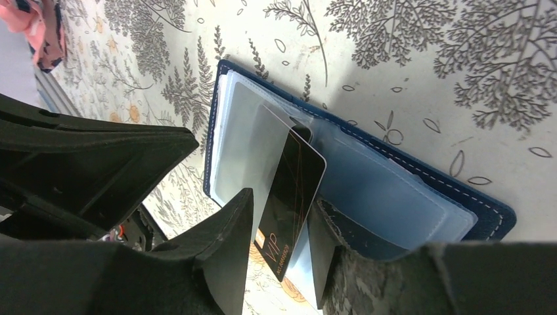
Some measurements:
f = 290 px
Q: In the camera image, does the wallet fail to be on the gripper's left?
A: Yes.
Q: Should I advise someone starting from the dark credit card at (300, 170) to search to the left in the image for the wallet?
A: No.
